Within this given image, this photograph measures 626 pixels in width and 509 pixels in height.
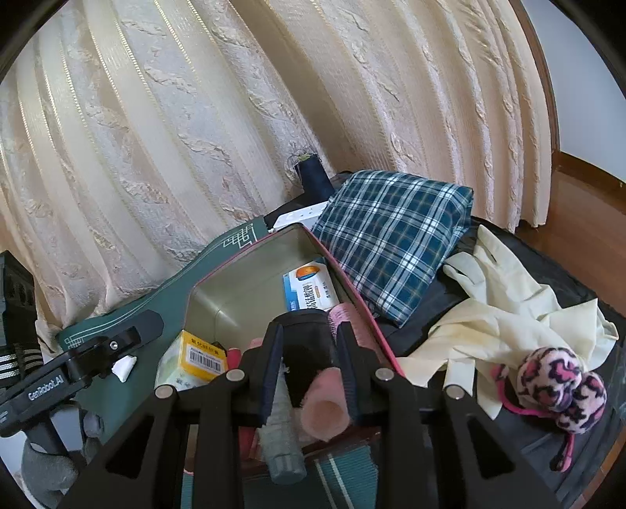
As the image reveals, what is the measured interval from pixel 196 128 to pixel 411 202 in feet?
1.440

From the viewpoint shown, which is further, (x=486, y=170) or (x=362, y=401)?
(x=486, y=170)

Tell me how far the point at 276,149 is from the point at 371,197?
0.309 m

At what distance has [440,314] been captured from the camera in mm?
191

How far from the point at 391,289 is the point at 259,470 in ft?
0.570

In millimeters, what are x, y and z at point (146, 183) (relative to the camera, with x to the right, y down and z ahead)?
(-325, -168, 384)

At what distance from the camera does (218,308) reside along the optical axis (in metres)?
0.323

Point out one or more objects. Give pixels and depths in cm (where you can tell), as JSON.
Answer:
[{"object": "black pouch", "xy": [305, 349], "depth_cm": 17.4}, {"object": "pink roller", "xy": [325, 407]}]

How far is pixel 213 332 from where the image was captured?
289mm

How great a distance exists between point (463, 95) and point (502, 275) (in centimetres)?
63.1

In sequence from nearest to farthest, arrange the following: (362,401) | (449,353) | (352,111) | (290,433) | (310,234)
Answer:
(362,401)
(290,433)
(449,353)
(310,234)
(352,111)

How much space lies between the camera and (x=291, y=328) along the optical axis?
0.185 meters

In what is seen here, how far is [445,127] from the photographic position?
0.456 meters

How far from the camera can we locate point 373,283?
0.699ft

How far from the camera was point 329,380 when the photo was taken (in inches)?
5.78

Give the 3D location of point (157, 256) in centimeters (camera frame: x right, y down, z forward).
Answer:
(-34.8, -2.4, 47.9)

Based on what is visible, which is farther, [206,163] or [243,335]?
[206,163]

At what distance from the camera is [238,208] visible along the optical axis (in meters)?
0.527
